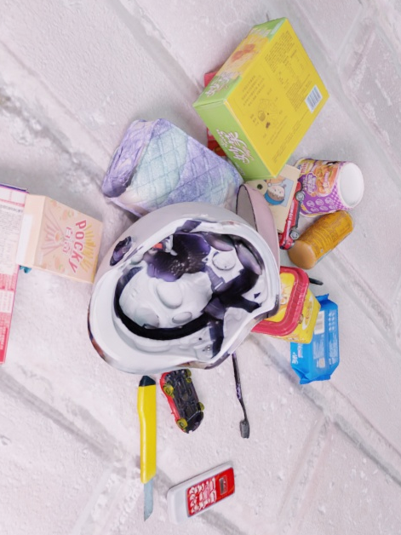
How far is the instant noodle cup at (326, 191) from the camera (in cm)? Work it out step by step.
Opposite edges: (300, 187), (364, 187)
Physical size parallel to the image plane ~ 11.4 cm
Size in the image = 364 - 300 = 64 px
Focal length ~ 780 px
Distance from the camera = focal length * physical size / size in the image = 780 * 11.4 / 64 = 138.9 cm
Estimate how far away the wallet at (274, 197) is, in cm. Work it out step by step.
Opposite edges: (248, 181), (282, 232)
Physical size parallel to the image plane ~ 10.2 cm
Size in the image = sqrt((282 - 248)**2 + (232 - 181)**2) = 61 px
Distance from the camera = focal length * physical size / size in the image = 780 * 10.2 / 61 = 130.4 cm
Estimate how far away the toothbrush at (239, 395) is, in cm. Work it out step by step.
Opposite edges: (235, 352), (244, 438)
Physical size parallel to the image plane ~ 14.0 cm
Size in the image = sqrt((244 - 235)**2 + (438 - 352)**2) = 86 px
Distance from the camera = focal length * physical size / size in the image = 780 * 14.0 / 86 = 127.0 cm
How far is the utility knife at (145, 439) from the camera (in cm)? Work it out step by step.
Opposite edges: (147, 376), (146, 520)
Physical size parallel to the image plane ~ 20.5 cm
Size in the image = sqrt((147 - 146)**2 + (520 - 376)**2) = 144 px
Distance from the camera = focal length * physical size / size in the image = 780 * 20.5 / 144 = 111.0 cm
